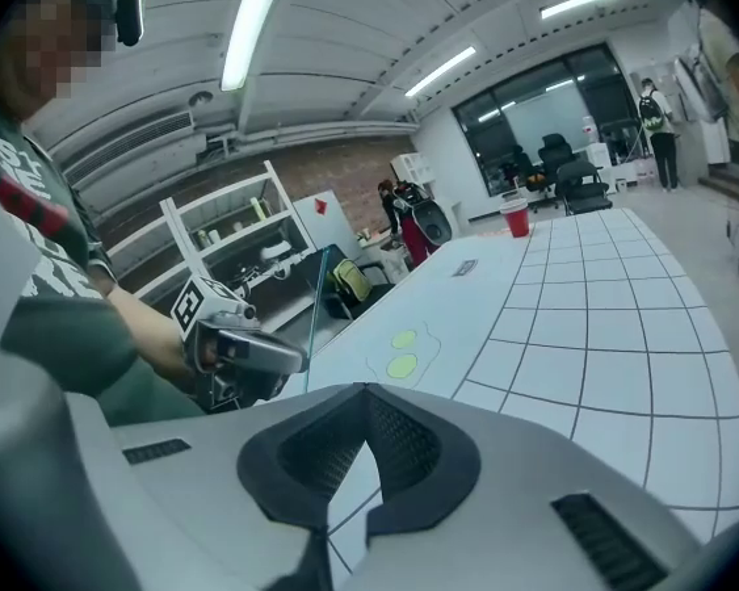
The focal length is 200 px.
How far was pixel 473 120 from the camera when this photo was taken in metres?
3.063

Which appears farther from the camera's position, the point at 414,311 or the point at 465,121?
the point at 465,121

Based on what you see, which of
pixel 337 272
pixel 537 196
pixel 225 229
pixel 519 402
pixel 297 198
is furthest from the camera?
pixel 537 196

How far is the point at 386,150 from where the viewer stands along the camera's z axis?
3.474m

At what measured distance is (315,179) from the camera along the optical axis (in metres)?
2.597

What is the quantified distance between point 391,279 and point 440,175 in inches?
126.64

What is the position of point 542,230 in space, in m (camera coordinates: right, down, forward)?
(0.453, -0.164, 0.406)

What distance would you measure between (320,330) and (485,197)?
4.368 m

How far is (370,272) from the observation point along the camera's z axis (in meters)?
2.584

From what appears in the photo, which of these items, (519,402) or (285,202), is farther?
(285,202)

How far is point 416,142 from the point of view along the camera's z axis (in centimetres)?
393.2

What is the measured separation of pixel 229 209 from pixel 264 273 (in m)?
0.976

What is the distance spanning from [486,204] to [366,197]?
2.820 metres

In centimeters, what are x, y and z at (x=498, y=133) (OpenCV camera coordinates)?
(267.7, -331.4, 293.9)

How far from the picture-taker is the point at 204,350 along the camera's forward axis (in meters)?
0.191

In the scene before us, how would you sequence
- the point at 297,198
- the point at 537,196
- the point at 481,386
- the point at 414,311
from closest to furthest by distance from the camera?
the point at 481,386
the point at 414,311
the point at 297,198
the point at 537,196

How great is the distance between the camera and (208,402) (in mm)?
192

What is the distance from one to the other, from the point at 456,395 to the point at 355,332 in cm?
26.7

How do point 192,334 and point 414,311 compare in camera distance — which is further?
point 414,311

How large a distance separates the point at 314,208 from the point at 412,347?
6.728ft

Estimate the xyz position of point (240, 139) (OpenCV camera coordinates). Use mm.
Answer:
(-1426, -1693, 1596)

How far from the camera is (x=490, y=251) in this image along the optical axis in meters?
0.460

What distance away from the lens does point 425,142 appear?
3821mm
